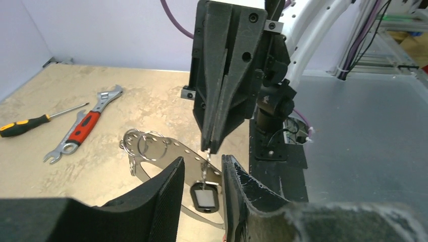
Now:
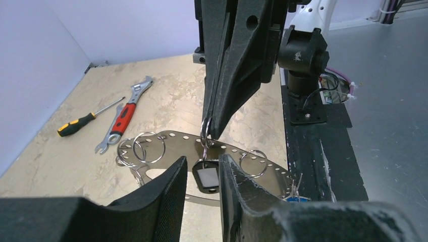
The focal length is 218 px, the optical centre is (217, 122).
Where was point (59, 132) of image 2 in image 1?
[1, 132]
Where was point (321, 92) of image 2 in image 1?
[284, 132]
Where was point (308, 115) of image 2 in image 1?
[271, 152]
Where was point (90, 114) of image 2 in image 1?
[43, 116]
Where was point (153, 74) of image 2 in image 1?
[124, 84]
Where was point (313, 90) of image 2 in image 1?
[278, 129]
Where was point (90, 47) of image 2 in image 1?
[55, 40]
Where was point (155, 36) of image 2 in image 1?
[131, 45]
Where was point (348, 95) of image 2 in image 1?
[307, 138]
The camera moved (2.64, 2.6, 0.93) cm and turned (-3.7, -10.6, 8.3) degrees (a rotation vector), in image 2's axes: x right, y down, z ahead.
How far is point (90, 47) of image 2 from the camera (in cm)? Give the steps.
Match in image 1: (55, 40)
Lens distortion: small
Without the rotation = (55, 40) rotated by (3.7, 10.6, -8.3) degrees = (98, 53)
Disparity in x = 98 - 90 = 8 px, too small to triangulate
Depth by eye ≈ 83.6 cm
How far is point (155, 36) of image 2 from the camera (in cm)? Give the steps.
Match in image 1: (131, 45)
Lens distortion: small
Without the rotation = (131, 45) rotated by (3.7, 10.6, -8.3) degrees = (163, 44)
Disparity in x = 163 - 155 = 8 px, too small to triangulate
Depth by eye ≈ 76.0 cm
